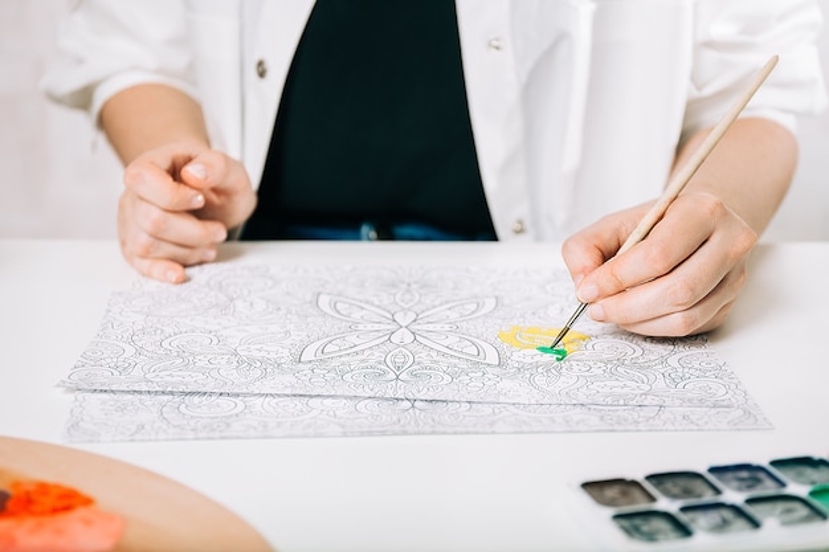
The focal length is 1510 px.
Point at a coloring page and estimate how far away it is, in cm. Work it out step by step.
Position in the image: (368, 418)
Endpoints: (72, 418), (766, 424)
Apparent size = sqrt((766 - 72)^2 + (424 - 418)^2) = 694 px
Actual size ≈ 29.2 cm
Depth = focal length * actual size / apparent size = 1510 * 29.2 / 694 = 63.5 cm
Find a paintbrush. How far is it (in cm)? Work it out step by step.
Position in the image: (680, 180)
Endpoints: (547, 350), (778, 56)
Apparent size = sqrt((778 - 547)^2 + (350 - 56)^2) = 374 px
Actual size ≈ 17.3 cm
Depth = focal length * actual size / apparent size = 1510 * 17.3 / 374 = 69.8 cm
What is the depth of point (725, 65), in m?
0.962
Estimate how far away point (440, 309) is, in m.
0.756
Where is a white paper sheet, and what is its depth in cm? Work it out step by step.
Position in the image: (380, 358)
Endpoints: (84, 352), (735, 379)
Apparent size = sqrt((735 - 84)^2 + (379 - 352)^2) = 652 px
Actual size ≈ 29.5 cm
Depth = focal length * actual size / apparent size = 1510 * 29.5 / 652 = 68.3 cm
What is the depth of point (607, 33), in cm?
97.3
